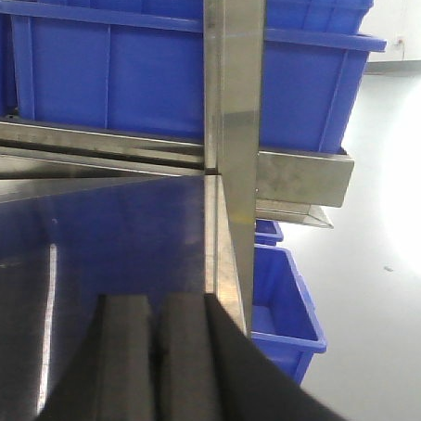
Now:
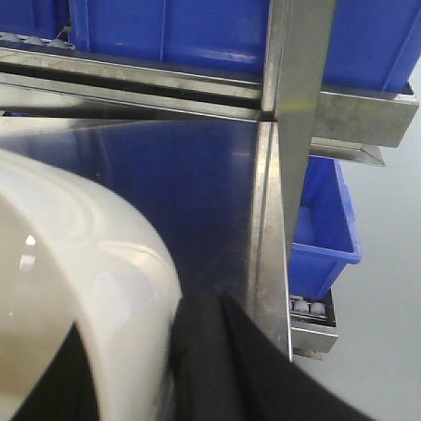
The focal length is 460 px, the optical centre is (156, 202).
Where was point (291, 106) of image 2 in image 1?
[233, 160]
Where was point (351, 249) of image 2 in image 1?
[315, 337]
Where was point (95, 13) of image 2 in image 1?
[40, 84]
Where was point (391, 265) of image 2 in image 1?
[360, 370]
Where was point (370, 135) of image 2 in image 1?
[312, 192]
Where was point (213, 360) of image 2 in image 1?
on the gripper
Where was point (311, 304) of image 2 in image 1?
hidden
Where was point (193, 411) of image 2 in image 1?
on the gripper
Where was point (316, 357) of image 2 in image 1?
out of view
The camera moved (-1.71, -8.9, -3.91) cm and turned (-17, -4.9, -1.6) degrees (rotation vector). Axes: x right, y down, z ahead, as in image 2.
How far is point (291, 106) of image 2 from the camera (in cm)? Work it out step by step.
Match in image 1: (233, 160)
Lens distortion: small
With the camera's turn undone = (233, 160) rotated by (17, 4.9, 1.6) degrees = (285, 15)
Parallax in y = 15 - 106 = -91 px
Pixels from centre = 15 - 202 = -187 px
Depth = (focal length * move down - pixels from centre * move ahead) / parallax = (460 * (-8.9) - (-187) * (-3.91)) / (-91) = (-4094 - 731.17) / (-91) = -4825.17 / (-91) = 53.0 cm
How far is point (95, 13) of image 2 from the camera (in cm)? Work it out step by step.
Match in image 1: (40, 84)
Lens distortion: small
With the camera's turn undone = (40, 84) rotated by (17, 4.9, 1.6) degrees = (74, -78)
Parallax in y = -78 - 13 = -91 px
Pixels from centre = -78 - 202 = -280 px
Depth = (focal length * move down - pixels from centre * move ahead) / parallax = (460 * (-8.9) - (-280) * (-3.91)) / (-91) = (-4094 - 1094.8) / (-91) = -5188.8 / (-91) = 57.0 cm
